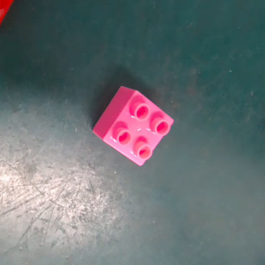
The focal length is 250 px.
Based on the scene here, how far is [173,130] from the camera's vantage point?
189 millimetres

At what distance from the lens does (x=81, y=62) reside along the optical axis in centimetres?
14.8

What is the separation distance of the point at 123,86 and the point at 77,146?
4.3 centimetres

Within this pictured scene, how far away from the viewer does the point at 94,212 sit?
0.583ft

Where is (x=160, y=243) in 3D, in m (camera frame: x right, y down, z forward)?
(0.019, 0.081, 0.212)

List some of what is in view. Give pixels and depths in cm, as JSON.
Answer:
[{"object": "pink brick", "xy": [132, 124], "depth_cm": 15.3}]

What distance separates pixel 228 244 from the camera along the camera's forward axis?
0.799 feet

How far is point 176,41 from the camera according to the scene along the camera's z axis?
0.566 feet

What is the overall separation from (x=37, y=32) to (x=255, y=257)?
250 millimetres

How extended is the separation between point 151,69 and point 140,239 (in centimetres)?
11.6

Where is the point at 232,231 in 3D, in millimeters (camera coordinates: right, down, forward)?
(75, 76, 241)

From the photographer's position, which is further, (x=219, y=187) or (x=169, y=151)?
(x=219, y=187)

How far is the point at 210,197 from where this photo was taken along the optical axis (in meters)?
0.220

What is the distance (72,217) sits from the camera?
0.171 m

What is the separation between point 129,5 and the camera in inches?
6.03

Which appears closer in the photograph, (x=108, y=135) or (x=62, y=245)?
(x=108, y=135)

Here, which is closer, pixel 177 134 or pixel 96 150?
pixel 96 150
